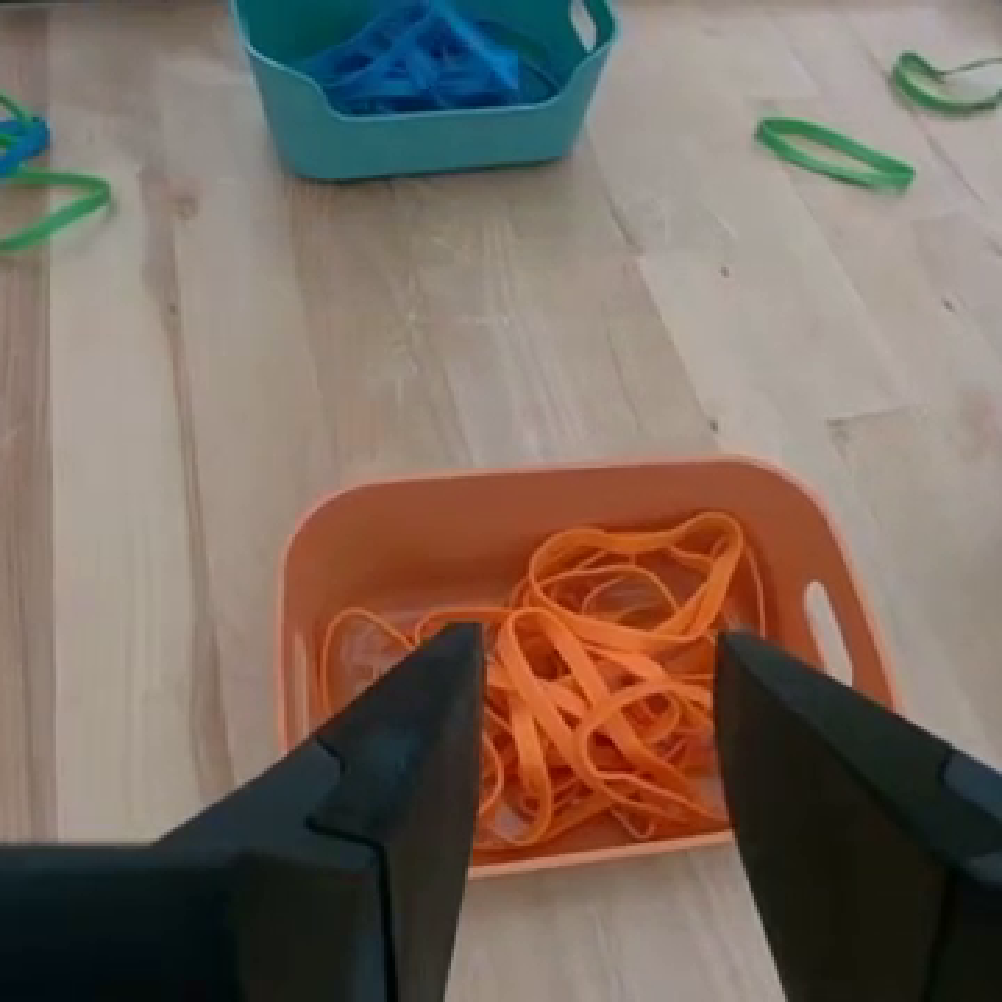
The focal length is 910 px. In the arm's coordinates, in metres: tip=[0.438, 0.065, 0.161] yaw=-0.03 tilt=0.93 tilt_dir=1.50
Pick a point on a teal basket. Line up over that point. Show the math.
Teal basket: pixel (335, 148)
Where the gripper would land: (529, 900)
Offset right in the picture: about -0.080 m
Offset up in the picture: about 0.280 m
Picture right, in the arm's axes = (cos(yaw), sin(yaw)) = (cos(-0.03), sin(-0.03)) = (1.000, -0.030)
Picture up, in the arm's axes = (-sin(yaw), cos(yaw)) = (0.030, 1.000)
Move = offset right * picture right + offset up * picture up = -0.080 * (1.000, -0.030) + 0.280 * (0.030, 1.000) = (-0.072, 0.282) m
Target = tip + move = (0.438, 0.065) + (-0.072, 0.282) = (0.366, 0.347) m
Distance to move = sqrt((-0.072)^2 + 0.282^2) = 0.291 m
Lined up to begin with (within 0.02 m)? 0.291 >= 0.02, so no
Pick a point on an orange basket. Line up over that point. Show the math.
Orange basket: pixel (416, 544)
Where the gripper would land: (529, 900)
Offset right in the picture: about -0.036 m
Offset up in the picture: about 0.091 m
Picture right, in the arm's axes = (cos(yaw), sin(yaw)) = (cos(-0.03), sin(-0.03)) = (1.000, -0.030)
Picture up, in the arm's axes = (-sin(yaw), cos(yaw)) = (0.030, 1.000)
Move = offset right * picture right + offset up * picture up = -0.036 * (1.000, -0.030) + 0.091 * (0.030, 1.000) = (-0.033, 0.092) m
Target = tip + move = (0.438, 0.065) + (-0.033, 0.092) = (0.405, 0.157) m
Distance to move = sqrt((-0.033)^2 + 0.092^2) = 0.098 m
Lined up to begin with (within 0.02 m)? 0.098 >= 0.02, so no
